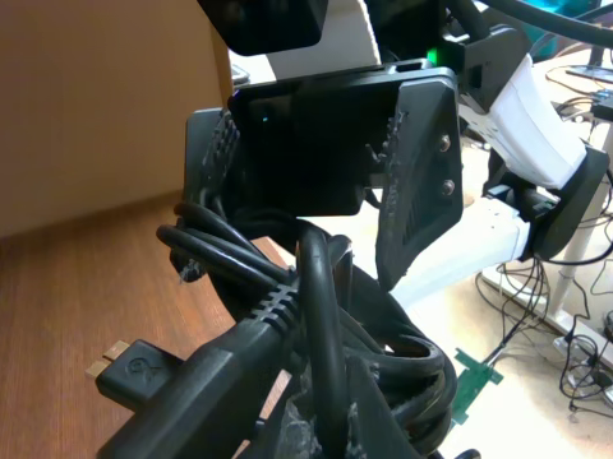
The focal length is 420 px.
| more distant of the spot at (386, 26) / the desk @ (574, 84) | the desk @ (574, 84) |
| depth order the spot at (9, 207) vs the spot at (450, 208) - farther | the spot at (9, 207) |
| d(the desk @ (574, 84), the spot at (586, 400)) | 1036 mm |
| farther from camera (the spot at (134, 105) vs the spot at (586, 400)) | the spot at (586, 400) |
| distance camera to the spot at (202, 35) | 720 mm |
| lens-to-spot at (519, 423) distance | 1274 mm |
| the spot at (9, 207) → the spot at (450, 208) length | 794 mm |
